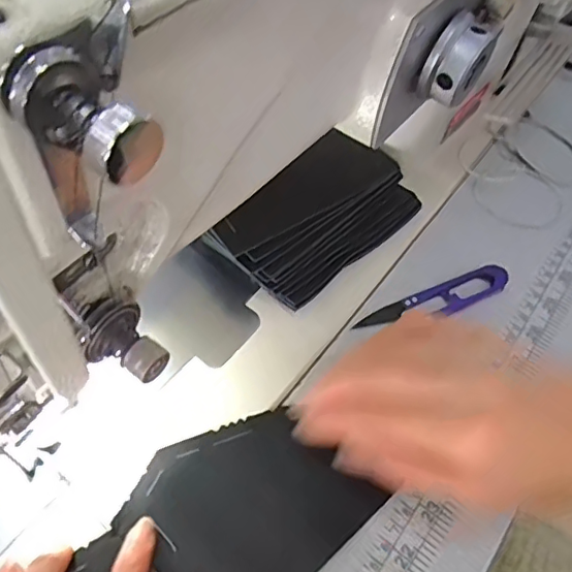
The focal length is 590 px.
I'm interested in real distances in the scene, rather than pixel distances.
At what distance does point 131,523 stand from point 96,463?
35 millimetres

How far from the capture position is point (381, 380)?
253mm

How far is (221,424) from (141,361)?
4.99 inches

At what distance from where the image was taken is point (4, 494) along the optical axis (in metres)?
0.274

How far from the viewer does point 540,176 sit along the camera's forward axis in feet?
1.371

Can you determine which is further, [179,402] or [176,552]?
[179,402]

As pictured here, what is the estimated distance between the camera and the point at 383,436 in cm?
24.9

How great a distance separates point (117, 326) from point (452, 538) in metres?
0.194

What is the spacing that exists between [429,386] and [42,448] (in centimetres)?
18.7

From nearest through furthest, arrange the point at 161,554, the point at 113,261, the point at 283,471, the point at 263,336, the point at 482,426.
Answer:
the point at 113,261, the point at 482,426, the point at 161,554, the point at 283,471, the point at 263,336

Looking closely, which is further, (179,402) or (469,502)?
(179,402)

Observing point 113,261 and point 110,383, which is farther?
point 110,383

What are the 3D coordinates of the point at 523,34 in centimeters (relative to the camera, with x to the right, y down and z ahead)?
(17.3, -18.3, 42.7)

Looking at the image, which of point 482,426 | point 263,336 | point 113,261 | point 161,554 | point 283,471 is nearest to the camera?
point 113,261

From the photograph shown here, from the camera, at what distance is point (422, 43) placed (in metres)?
0.250

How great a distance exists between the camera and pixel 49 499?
0.274m

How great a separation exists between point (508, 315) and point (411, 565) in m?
0.157

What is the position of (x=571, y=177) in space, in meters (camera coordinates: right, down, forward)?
(0.204, -0.078, 0.418)

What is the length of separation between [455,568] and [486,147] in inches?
11.55

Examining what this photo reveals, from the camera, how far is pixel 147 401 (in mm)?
307

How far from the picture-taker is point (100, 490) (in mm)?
278

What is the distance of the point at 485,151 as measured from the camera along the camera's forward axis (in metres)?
0.433

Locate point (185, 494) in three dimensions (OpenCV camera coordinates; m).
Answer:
(-0.048, 0.100, 0.282)
